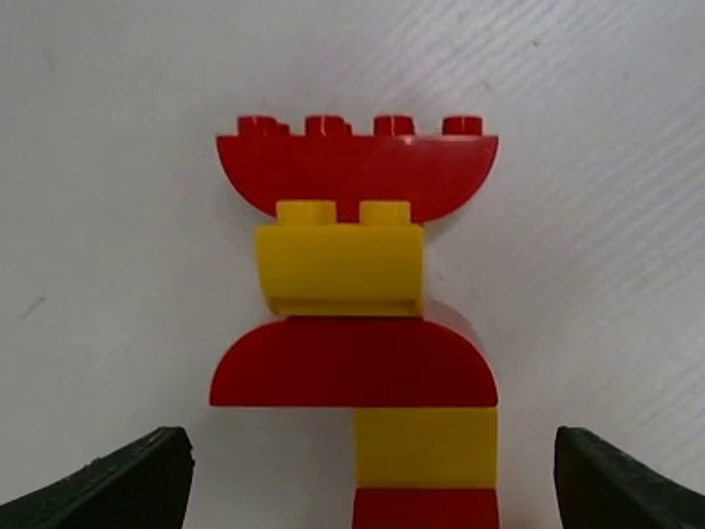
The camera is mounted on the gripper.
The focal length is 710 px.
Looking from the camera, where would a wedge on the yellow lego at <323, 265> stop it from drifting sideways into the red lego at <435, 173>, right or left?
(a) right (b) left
a
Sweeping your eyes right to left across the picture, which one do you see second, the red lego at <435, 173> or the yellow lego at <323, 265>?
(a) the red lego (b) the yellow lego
b
